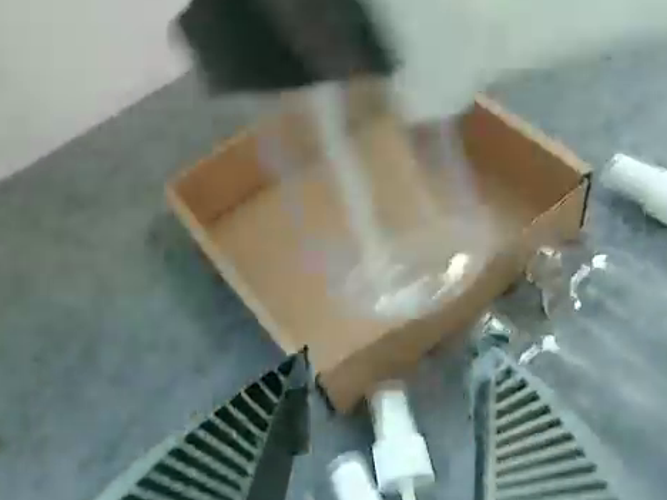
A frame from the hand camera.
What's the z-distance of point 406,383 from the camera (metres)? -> 0.29 metres.
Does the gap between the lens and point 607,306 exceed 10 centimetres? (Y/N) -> Y.
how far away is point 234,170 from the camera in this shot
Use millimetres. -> 362 millimetres.
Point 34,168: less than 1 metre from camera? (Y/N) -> Y.
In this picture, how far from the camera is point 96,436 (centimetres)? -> 31 centimetres.
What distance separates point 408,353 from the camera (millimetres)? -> 283 millimetres.
